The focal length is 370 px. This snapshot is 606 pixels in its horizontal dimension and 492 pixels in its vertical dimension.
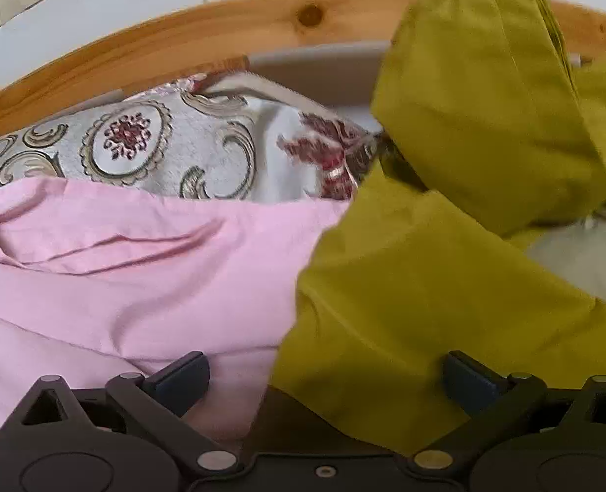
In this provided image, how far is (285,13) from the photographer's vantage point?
25.4 cm

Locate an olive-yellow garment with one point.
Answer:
(421, 280)

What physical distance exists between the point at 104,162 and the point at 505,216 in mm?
250

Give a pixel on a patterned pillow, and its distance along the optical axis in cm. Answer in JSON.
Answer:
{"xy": [163, 148], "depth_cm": 24.3}

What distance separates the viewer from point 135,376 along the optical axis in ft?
0.32

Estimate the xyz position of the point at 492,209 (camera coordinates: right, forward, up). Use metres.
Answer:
(0.095, 0.169, 0.020)

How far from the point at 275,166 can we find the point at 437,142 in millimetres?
123

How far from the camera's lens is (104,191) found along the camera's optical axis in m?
0.21

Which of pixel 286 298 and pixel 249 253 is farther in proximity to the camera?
pixel 249 253

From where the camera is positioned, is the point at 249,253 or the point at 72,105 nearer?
the point at 249,253

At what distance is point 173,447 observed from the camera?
61 mm

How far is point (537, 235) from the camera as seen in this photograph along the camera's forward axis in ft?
0.56

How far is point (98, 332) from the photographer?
0.509ft

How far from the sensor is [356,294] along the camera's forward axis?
0.478ft

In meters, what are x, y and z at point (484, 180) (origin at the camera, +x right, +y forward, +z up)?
(0.088, 0.163, 0.033)

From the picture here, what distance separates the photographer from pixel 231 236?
225mm

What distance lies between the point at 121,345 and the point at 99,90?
25.8 centimetres

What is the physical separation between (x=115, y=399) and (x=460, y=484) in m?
0.08

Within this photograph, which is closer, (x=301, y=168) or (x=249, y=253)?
(x=249, y=253)
